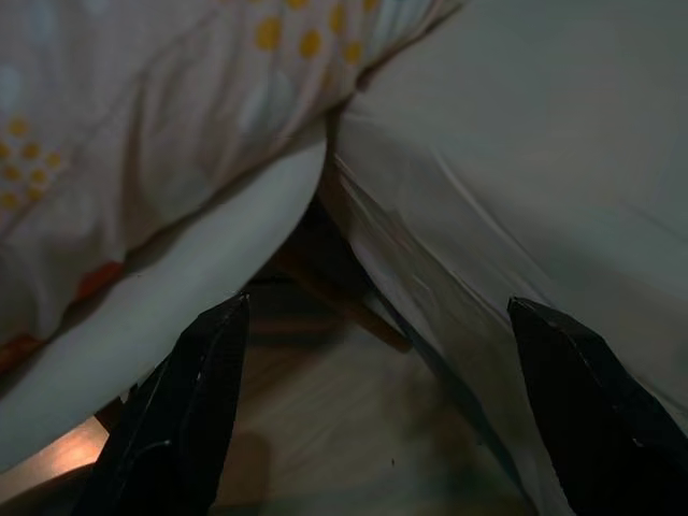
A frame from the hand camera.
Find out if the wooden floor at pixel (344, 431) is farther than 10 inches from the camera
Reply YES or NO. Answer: YES
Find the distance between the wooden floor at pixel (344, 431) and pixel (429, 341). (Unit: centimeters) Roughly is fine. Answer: 35
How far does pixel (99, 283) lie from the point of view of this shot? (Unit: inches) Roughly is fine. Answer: 11
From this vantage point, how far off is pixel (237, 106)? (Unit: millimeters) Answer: 254
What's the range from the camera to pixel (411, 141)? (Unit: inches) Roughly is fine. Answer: 11
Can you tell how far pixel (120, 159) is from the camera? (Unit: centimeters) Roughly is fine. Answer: 24
